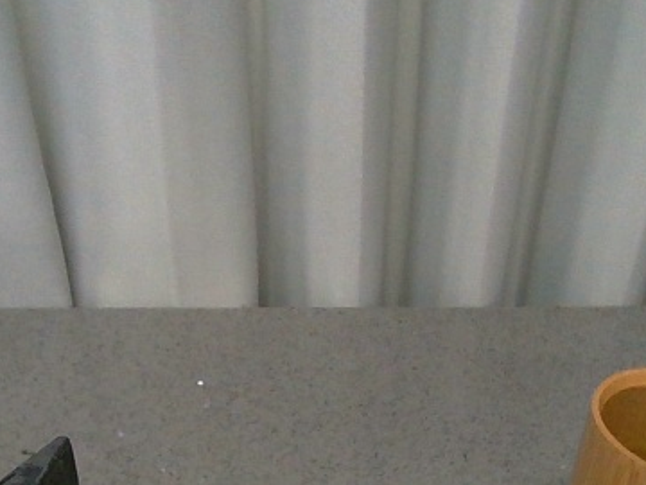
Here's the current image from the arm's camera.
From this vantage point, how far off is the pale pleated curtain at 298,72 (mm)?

584

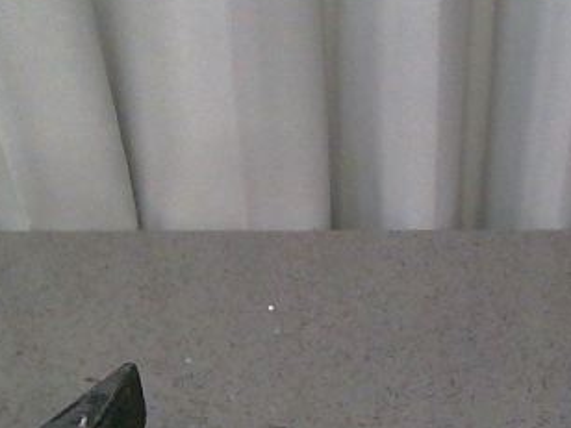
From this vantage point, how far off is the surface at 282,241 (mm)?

639

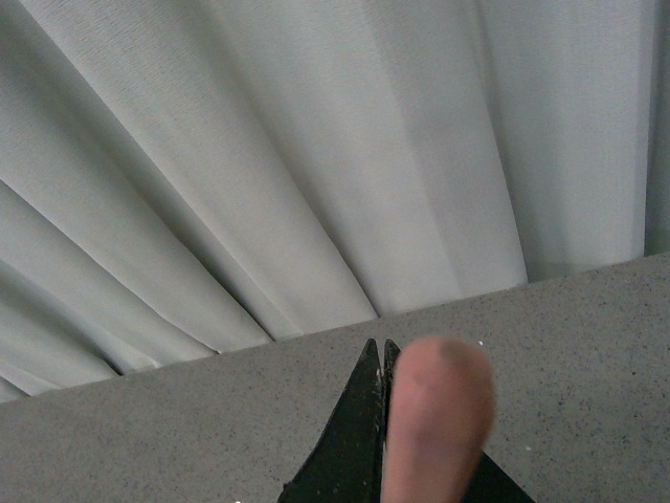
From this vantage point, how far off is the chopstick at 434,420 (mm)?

72

